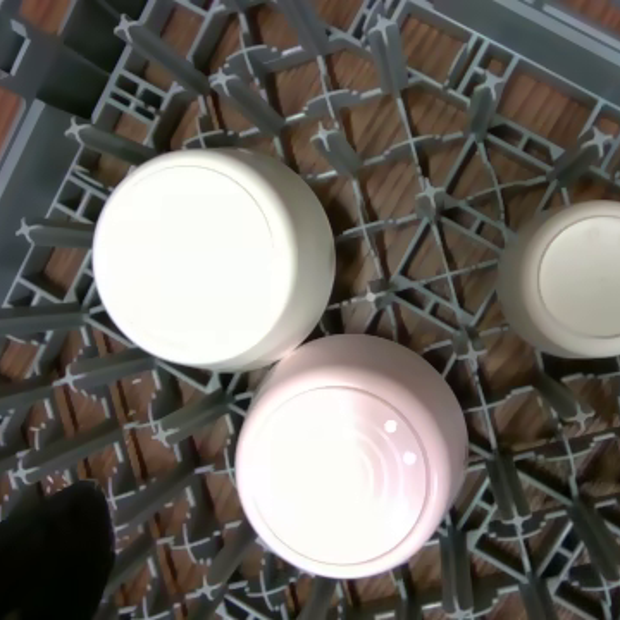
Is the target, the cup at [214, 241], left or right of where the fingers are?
left
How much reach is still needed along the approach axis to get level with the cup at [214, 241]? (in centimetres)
16.7
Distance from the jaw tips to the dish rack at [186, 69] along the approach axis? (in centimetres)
26.3
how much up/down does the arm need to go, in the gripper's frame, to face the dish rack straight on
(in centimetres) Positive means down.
-6.3
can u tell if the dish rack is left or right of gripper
left
